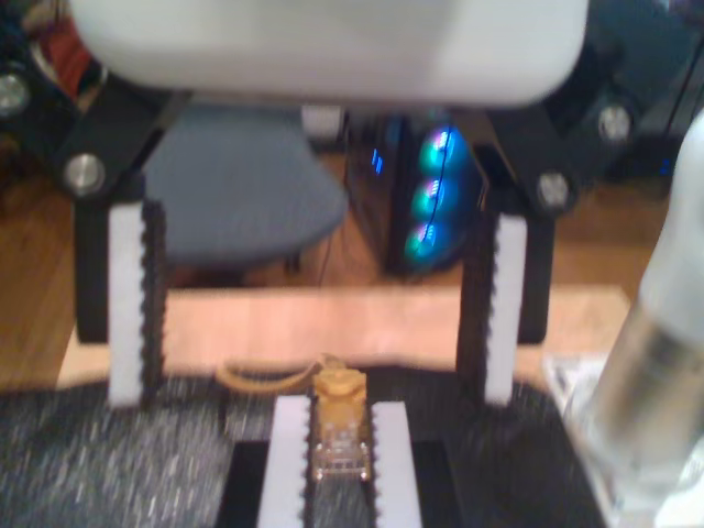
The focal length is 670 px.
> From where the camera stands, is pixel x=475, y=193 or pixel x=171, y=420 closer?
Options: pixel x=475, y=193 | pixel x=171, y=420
pixel x=171, y=420
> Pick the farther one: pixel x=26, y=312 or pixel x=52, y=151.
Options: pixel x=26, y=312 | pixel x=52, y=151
pixel x=26, y=312
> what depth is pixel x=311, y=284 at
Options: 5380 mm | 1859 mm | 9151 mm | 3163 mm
1859 mm
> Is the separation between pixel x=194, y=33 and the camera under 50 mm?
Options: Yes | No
No
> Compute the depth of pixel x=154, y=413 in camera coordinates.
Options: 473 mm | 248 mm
473 mm
